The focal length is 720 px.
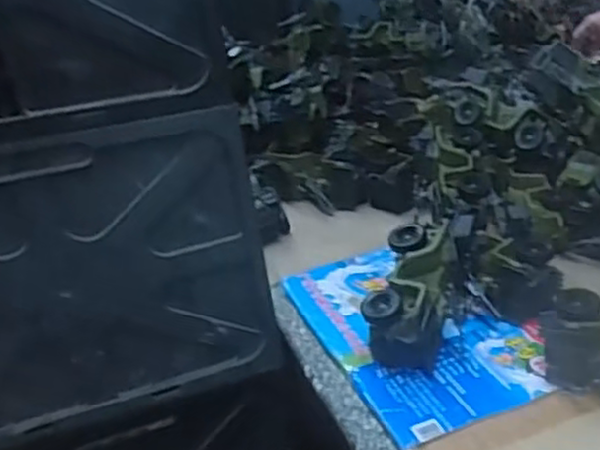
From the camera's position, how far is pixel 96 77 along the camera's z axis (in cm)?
76.7

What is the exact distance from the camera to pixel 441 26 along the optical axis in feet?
5.455

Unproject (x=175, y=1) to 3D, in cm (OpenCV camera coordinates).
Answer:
(-11.7, -21.7, 76.0)

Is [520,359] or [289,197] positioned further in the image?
[289,197]

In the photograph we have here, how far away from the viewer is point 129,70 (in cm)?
76.5

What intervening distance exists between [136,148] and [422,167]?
46.9 centimetres

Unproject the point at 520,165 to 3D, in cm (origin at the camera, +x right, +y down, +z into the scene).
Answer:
(33.0, -8.9, 105.0)

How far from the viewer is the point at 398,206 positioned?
1.130 meters

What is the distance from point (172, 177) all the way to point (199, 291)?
138mm

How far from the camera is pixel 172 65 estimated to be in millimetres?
776

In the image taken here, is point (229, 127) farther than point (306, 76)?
No

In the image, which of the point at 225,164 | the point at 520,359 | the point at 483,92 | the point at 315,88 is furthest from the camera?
the point at 315,88

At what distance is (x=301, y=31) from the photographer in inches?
74.05

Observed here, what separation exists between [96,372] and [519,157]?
2.156 feet

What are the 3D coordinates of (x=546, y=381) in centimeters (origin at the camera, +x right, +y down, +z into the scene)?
(25.1, 15.9, 69.7)

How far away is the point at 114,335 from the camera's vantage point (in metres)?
0.847

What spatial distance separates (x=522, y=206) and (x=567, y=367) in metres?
0.320

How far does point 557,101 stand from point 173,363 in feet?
2.119

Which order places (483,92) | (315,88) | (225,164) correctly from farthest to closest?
(315,88), (483,92), (225,164)

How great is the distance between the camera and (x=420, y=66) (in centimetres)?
173.9

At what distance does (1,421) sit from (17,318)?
0.121m

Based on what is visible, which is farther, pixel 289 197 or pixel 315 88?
pixel 315 88

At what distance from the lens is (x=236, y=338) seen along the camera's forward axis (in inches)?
35.15
